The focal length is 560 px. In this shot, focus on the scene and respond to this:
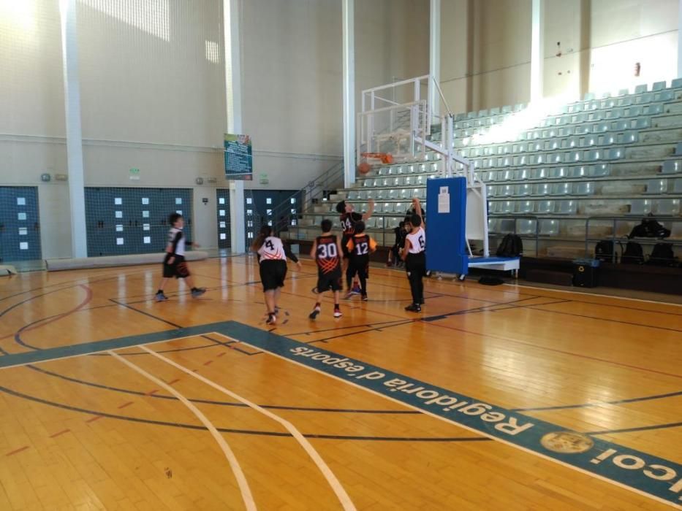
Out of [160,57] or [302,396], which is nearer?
[302,396]

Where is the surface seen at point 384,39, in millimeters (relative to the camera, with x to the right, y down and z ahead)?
(1789, -8992, 23156)

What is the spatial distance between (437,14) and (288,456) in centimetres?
1969

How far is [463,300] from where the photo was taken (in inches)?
381

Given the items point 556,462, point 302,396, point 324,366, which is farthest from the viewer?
point 324,366

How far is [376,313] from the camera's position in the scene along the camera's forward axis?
851 centimetres

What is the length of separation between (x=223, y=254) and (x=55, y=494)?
14.8 m

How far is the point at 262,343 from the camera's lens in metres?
6.78

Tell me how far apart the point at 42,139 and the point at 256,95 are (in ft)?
23.8

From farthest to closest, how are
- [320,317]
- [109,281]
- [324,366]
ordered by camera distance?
[109,281]
[320,317]
[324,366]

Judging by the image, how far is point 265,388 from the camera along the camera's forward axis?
511 cm

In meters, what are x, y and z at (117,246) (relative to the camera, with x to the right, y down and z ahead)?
(-6.91, -0.28, 17.25)

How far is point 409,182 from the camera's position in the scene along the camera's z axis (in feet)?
58.5

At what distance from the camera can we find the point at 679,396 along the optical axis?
481 centimetres

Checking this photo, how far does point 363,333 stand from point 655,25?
15.1 metres

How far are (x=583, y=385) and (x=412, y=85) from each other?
20379 millimetres

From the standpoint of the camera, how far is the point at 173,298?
10.0 meters

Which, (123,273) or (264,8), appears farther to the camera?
(264,8)

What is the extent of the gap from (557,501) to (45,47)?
1736cm

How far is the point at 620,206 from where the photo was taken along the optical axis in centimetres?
1201

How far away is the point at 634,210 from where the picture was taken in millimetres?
11703

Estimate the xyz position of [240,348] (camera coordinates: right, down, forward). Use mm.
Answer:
(-1183, 1093, 6547)

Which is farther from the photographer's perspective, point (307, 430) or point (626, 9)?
point (626, 9)
